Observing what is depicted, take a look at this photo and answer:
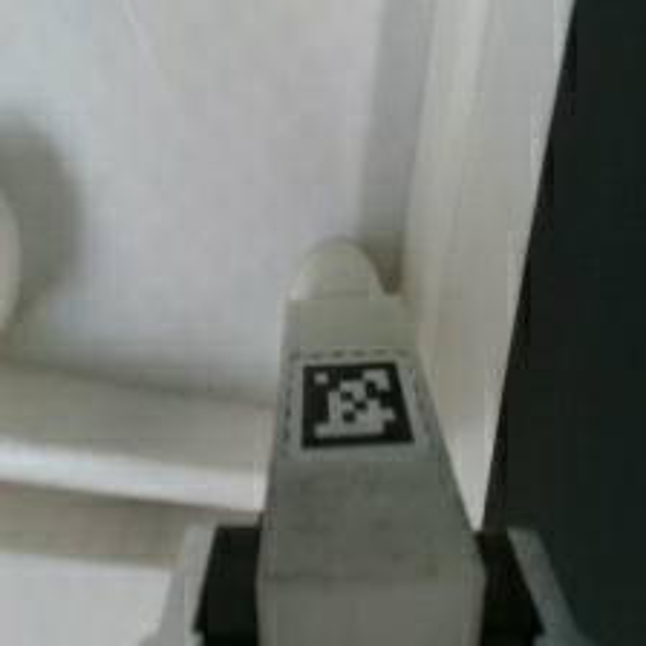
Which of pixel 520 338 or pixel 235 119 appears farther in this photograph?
pixel 520 338

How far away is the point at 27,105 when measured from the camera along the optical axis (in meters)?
0.132

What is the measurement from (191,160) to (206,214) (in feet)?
0.033

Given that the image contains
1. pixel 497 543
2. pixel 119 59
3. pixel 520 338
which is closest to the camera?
pixel 497 543

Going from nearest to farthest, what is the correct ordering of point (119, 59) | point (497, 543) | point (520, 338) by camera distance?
point (497, 543), point (119, 59), point (520, 338)

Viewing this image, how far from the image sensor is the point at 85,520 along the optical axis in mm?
140

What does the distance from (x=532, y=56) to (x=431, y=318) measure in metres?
0.045

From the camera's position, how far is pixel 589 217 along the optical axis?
0.505 ft

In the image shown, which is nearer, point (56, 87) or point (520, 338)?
point (56, 87)

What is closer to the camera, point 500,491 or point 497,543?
point 497,543

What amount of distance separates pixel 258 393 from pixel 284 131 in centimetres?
5.0

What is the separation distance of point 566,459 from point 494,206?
0.082m

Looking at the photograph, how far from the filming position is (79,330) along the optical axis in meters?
0.145

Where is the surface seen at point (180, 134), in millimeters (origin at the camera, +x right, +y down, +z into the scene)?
(-44, -31, 137)

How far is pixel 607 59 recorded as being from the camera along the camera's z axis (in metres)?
0.144

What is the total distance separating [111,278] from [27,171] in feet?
0.093

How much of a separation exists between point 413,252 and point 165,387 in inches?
3.31

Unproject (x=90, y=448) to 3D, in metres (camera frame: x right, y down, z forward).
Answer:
(-0.067, 0.021, 0.130)

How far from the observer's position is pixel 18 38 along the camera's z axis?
0.421 feet

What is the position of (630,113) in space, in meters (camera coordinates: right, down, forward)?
(0.098, -0.037, 0.148)

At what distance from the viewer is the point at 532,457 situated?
169 mm

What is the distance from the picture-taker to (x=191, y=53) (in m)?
0.133

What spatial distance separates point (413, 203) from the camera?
0.138 m
